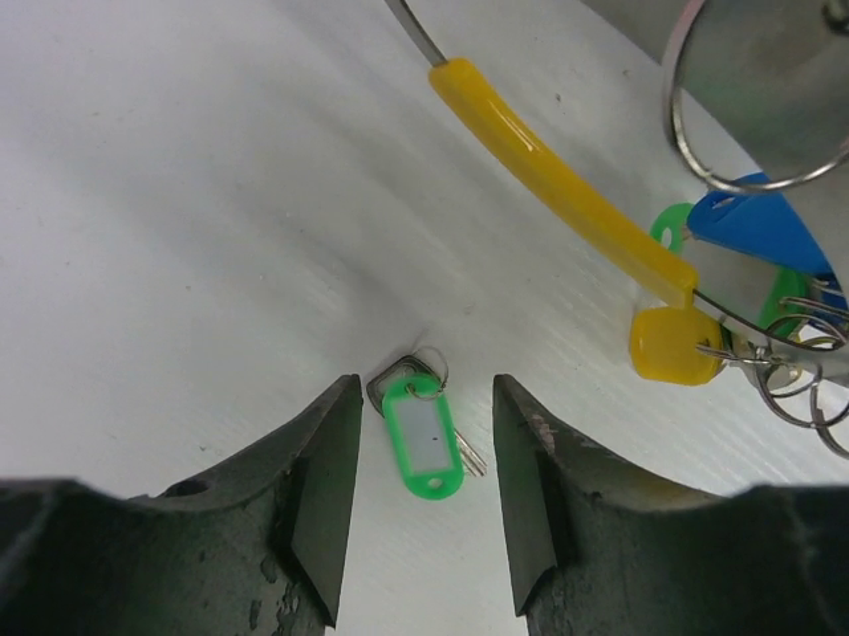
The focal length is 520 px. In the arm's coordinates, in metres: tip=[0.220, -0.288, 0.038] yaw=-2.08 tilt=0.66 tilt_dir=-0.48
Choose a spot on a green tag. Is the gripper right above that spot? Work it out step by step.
Green tag: pixel (425, 444)
Where the gripper would land: (427, 358)
Gap right in the picture ~ -0.001 m
Gap up in the picture ~ -0.031 m
Picture right, in the arm's axes = (cos(yaw), sin(yaw)) = (cos(-2.08), sin(-2.08)) = (-0.487, -0.873)
Picture up, in the arm's axes = (-sin(yaw), cos(yaw)) = (0.873, -0.487)
Move = gap right * picture right + gap up * picture up = -0.001 * (-0.487, -0.873) + (-0.031) * (0.873, -0.487) = (-0.027, 0.016) m
New position = tip + move = (0.220, -0.288) + (-0.027, 0.016) = (0.193, -0.272) m
Length of the move = sqrt((-0.027)**2 + 0.016**2) = 0.031 m
Lined up (within 0.02 m)? 0.031 >= 0.02, so no
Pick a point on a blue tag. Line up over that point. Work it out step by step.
Blue tag: pixel (763, 232)
Where the gripper would land: (427, 358)
Gap right in the picture ~ 0.086 m
Gap up in the picture ~ 0.042 m
Picture right, in the arm's axes = (cos(yaw), sin(yaw)) = (cos(-2.08), sin(-2.08)) = (-0.487, -0.873)
Picture up, in the arm's axes = (-sin(yaw), cos(yaw)) = (0.873, -0.487)
Move = gap right * picture right + gap up * picture up = 0.086 * (-0.487, -0.873) + 0.042 * (0.873, -0.487) = (-0.005, -0.096) m
New position = tip + move = (0.220, -0.288) + (-0.005, -0.096) = (0.215, -0.384) m
Length of the move = sqrt((-0.005)**2 + (-0.096)**2) = 0.096 m
Lined up before moving (within 0.02 m)? 0.096 >= 0.02, so no
